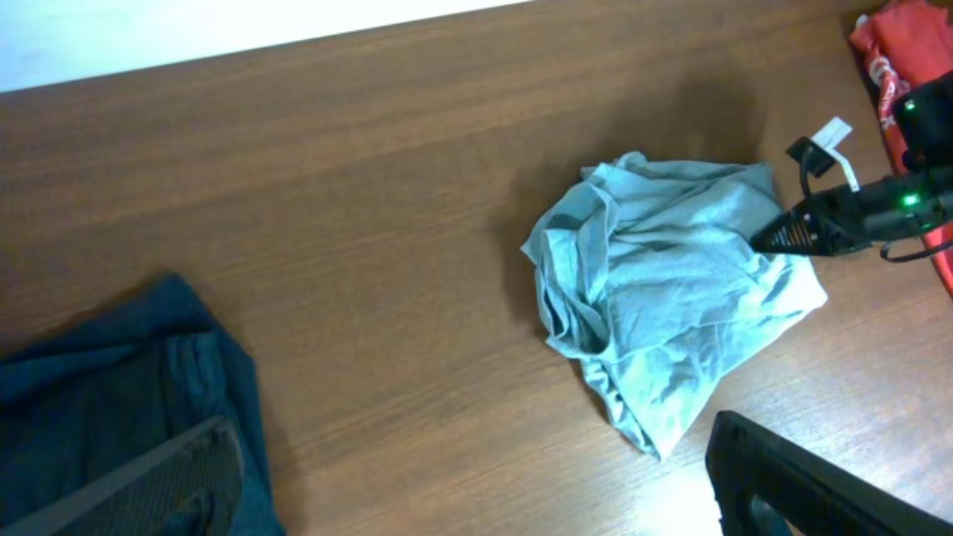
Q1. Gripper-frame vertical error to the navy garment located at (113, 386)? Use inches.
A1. The gripper should go 7.0 in down.

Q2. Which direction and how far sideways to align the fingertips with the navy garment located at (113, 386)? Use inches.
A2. 11.4 in to the left or so.

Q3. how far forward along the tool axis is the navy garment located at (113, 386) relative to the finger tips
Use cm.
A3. 22.8 cm in the pointing direction.

